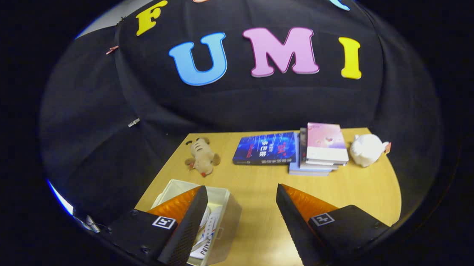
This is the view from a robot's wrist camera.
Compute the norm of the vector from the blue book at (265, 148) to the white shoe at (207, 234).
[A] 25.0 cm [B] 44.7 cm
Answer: B
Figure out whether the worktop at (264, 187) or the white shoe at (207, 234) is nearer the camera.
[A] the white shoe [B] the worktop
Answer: A
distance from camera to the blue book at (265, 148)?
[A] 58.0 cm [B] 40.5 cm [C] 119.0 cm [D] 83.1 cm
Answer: A
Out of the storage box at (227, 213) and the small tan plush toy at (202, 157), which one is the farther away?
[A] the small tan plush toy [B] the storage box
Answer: A
